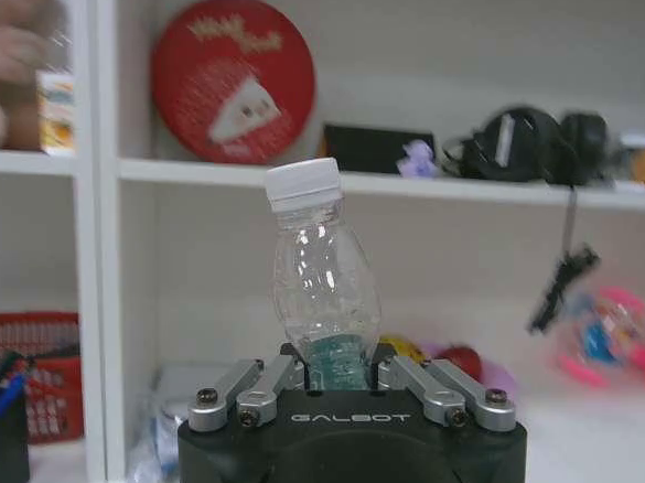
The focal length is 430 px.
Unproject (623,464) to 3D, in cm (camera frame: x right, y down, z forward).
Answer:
(38.6, 28.7, 54.8)

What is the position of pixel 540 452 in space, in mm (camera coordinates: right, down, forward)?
(287, 279, 561)

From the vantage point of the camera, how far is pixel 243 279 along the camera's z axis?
0.691 meters

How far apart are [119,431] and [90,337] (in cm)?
10.9

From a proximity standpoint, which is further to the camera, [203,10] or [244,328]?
[244,328]

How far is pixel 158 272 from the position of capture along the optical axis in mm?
661

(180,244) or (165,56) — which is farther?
(180,244)

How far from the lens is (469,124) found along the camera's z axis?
2.384 feet

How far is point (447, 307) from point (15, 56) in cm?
71.8

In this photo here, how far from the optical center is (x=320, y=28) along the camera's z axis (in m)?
0.651

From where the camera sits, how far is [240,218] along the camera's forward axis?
0.673m

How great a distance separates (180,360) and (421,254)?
44.1 centimetres

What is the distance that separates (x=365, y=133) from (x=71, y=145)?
1.187 feet

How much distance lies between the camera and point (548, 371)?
810 millimetres

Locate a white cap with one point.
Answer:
(304, 185)

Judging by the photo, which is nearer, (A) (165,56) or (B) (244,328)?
(A) (165,56)

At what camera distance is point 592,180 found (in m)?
0.547

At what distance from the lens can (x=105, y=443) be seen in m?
0.447
